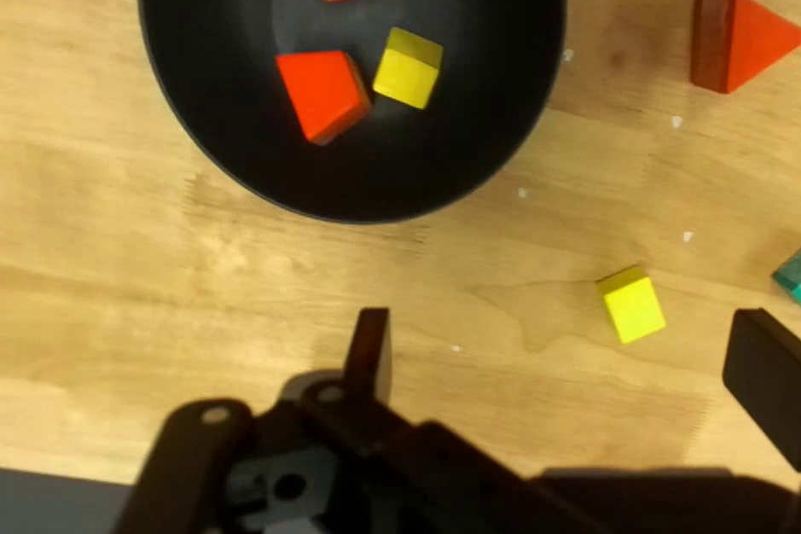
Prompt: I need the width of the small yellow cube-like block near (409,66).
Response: 0.028 metres.

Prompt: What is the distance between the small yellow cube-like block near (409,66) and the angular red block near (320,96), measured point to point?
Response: 0.048 metres.

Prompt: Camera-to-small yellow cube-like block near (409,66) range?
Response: 0.306 metres.

